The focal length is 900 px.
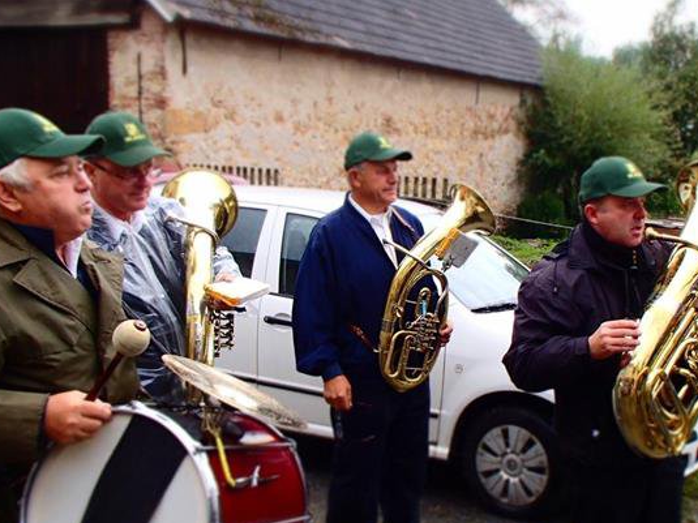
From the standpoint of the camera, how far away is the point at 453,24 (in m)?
19.6

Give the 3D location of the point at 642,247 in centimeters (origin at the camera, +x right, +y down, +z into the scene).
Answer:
(110, -6, 329)

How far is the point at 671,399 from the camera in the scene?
297 cm

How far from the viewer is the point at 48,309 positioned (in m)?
2.53

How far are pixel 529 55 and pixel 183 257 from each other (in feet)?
62.9

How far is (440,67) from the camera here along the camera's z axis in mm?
16893

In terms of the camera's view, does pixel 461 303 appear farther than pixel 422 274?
Yes

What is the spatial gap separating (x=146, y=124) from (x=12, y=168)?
9.53 metres

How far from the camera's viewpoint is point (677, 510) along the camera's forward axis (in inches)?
122

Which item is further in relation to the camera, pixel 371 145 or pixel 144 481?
pixel 371 145

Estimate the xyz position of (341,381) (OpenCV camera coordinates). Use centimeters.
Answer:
(-3, 51, 380)

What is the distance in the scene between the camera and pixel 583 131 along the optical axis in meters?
19.2

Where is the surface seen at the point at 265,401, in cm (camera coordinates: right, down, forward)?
(-25, 42, 270)

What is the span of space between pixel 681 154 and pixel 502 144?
613 centimetres

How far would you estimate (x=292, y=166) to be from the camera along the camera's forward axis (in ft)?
46.4

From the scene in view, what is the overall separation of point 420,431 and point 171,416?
1745 mm

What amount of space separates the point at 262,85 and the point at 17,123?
11.0m

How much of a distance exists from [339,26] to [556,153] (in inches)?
276

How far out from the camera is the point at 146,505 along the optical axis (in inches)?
96.8

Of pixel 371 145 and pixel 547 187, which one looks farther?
pixel 547 187

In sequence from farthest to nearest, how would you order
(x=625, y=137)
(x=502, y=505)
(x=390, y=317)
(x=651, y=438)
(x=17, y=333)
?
(x=625, y=137) > (x=502, y=505) > (x=390, y=317) > (x=651, y=438) > (x=17, y=333)

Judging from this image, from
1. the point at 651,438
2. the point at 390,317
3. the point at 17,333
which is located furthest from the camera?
the point at 390,317

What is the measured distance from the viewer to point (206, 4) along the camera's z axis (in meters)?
12.3
